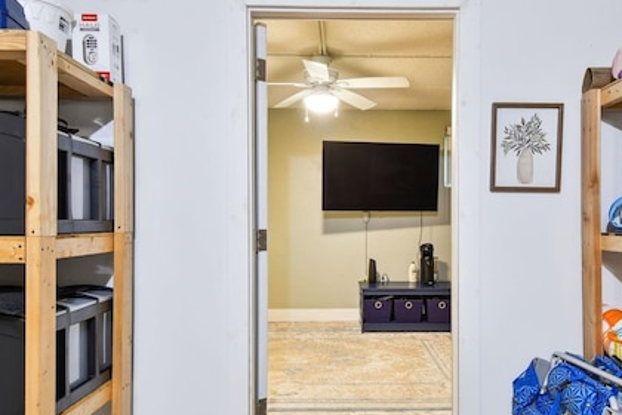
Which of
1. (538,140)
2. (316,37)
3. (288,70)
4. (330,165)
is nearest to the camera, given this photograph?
(538,140)

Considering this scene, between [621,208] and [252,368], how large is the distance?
1.49 meters

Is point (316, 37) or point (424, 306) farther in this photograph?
point (424, 306)

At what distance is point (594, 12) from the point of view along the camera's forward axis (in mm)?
1940

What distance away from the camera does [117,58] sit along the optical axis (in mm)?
1971

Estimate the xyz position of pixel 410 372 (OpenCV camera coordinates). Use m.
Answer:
(0.71, 1.16, 3.54)

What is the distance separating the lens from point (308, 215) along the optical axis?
5342 millimetres

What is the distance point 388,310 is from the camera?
4.75 m

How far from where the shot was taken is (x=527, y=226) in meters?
1.95

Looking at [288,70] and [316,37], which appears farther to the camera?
[288,70]

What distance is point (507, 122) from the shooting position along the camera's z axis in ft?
6.43

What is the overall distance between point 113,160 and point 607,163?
1894 mm

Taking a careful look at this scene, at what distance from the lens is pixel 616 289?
6.35ft

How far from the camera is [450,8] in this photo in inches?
78.1

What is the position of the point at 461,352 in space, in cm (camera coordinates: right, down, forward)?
(59, 57, 197)

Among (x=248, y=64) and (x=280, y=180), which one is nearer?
(x=248, y=64)

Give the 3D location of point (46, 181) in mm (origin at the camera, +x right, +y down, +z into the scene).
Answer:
(-719, -71, 1478)

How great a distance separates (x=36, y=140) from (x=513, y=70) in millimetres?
1655

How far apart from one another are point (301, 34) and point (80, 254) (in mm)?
2299

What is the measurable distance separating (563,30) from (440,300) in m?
3.16

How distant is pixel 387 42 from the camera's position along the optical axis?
11.5 feet

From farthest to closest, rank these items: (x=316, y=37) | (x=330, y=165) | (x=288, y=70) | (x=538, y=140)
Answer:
(x=330, y=165), (x=288, y=70), (x=316, y=37), (x=538, y=140)

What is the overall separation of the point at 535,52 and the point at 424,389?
216 cm
